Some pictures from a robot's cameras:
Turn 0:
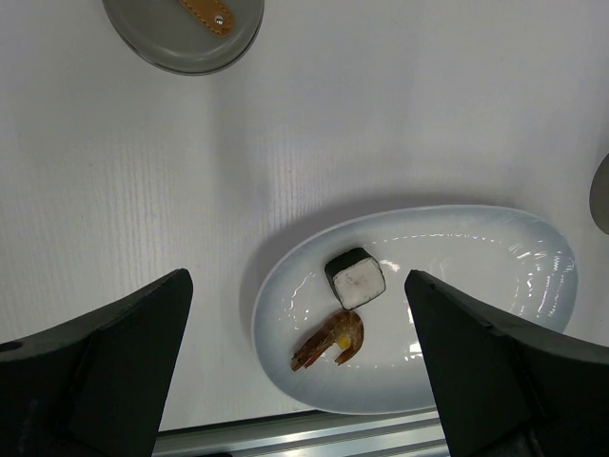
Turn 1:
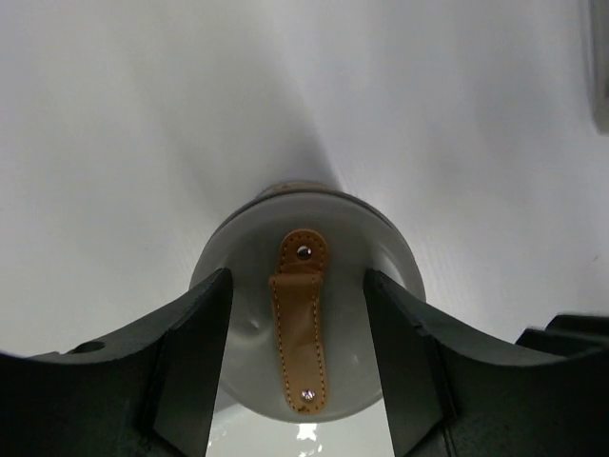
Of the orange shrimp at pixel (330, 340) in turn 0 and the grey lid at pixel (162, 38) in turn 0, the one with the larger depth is the orange shrimp.
